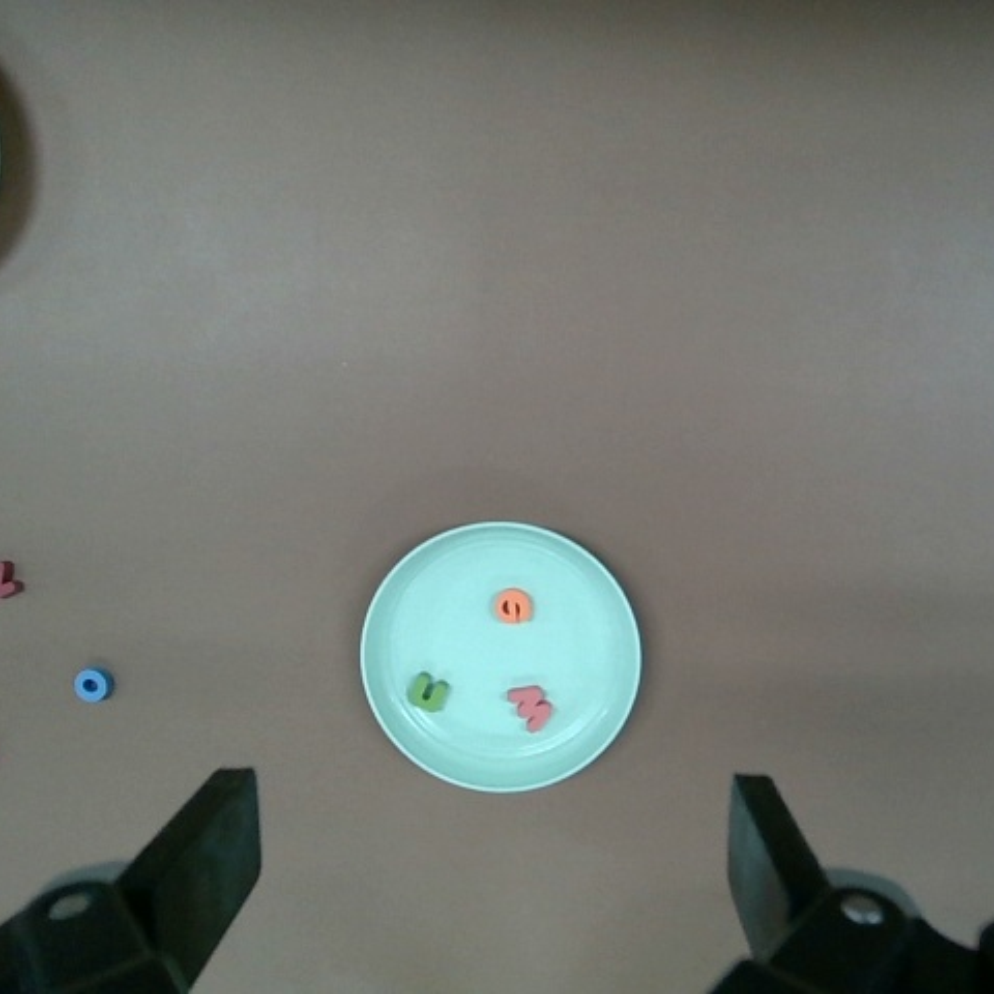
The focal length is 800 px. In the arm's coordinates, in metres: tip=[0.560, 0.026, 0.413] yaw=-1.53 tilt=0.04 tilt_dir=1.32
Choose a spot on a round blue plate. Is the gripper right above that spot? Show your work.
Round blue plate: pixel (446, 661)
Where the gripper would land: (558, 523)
Offset right in the image ~ -0.084 m
Offset up in the image ~ -0.101 m
Image right, in the arm's axes = (cos(yaw), sin(yaw)) = (cos(-1.53), sin(-1.53)) = (0.041, -0.999)
Image up, in the arm's axes = (-sin(yaw), cos(yaw)) = (0.999, 0.041)
Move = offset right * image right + offset up * image up = -0.084 * (0.041, -0.999) + (-0.101) * (0.999, 0.041) = (-0.104, 0.080) m
New position = tip + move = (0.560, 0.026) + (-0.104, 0.080) = (0.456, 0.106) m
Distance to move = sqrt((-0.104)**2 + 0.080**2) = 0.131 m
Lined up (within 0.02 m)? 0.131 >= 0.02, so no
